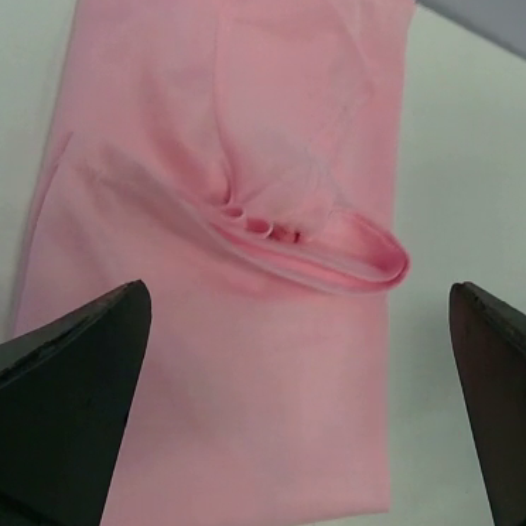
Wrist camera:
The lateral move that lines the hand up with the cloth at (x=219, y=166) is 0.054 meters to the left.
The along-axis distance from the fingertips to the cloth at (x=219, y=166) works out to 0.146 meters.
